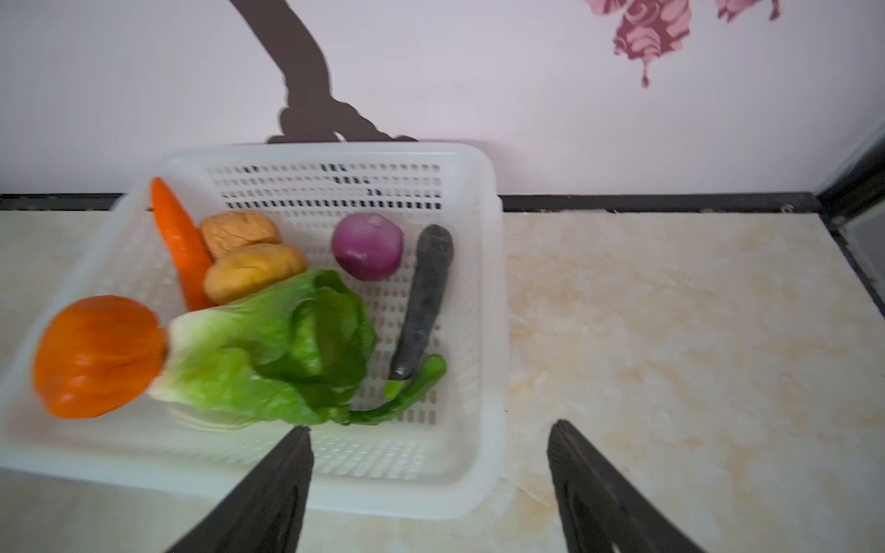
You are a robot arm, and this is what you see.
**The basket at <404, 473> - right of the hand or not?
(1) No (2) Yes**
1

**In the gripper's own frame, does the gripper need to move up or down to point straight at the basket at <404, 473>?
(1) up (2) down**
2

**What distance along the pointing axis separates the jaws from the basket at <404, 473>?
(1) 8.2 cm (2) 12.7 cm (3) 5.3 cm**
3

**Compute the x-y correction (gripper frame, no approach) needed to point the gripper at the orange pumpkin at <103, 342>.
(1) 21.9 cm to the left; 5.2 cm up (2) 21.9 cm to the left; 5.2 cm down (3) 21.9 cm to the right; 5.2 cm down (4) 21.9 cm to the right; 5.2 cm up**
2

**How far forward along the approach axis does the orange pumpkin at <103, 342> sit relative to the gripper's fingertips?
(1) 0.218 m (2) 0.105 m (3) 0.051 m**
2

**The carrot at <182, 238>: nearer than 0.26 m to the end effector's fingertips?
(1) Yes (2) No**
2

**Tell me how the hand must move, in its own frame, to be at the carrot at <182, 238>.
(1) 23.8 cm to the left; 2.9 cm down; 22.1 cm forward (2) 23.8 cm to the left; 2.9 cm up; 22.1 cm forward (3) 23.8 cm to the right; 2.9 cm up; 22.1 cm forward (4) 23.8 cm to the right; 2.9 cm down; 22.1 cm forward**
1

